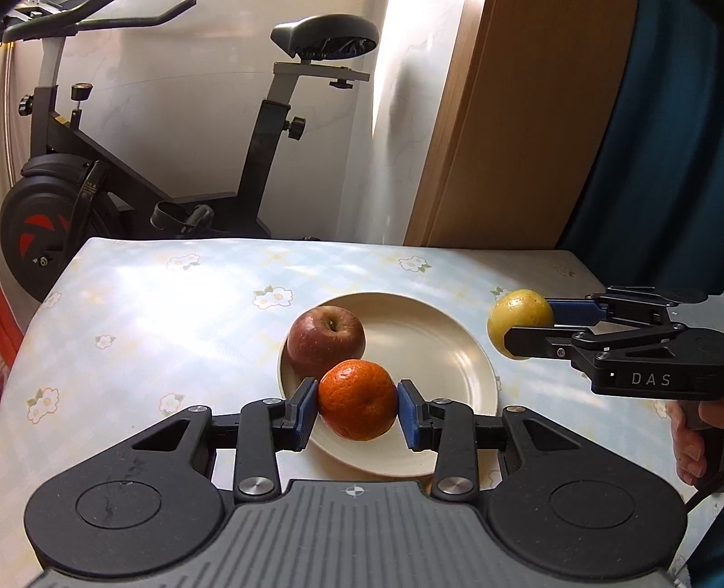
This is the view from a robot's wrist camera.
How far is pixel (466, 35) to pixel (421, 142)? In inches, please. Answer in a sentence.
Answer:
The 3D distance between pixel (466, 35) and pixel (421, 142) comes to 8.3 inches.
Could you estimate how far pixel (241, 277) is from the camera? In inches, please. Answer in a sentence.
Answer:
In this image, the depth of pixel (241, 277) is roughly 15.0 inches.
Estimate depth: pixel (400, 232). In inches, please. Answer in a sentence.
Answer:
Pixel (400, 232) has a depth from the camera of 25.0 inches.
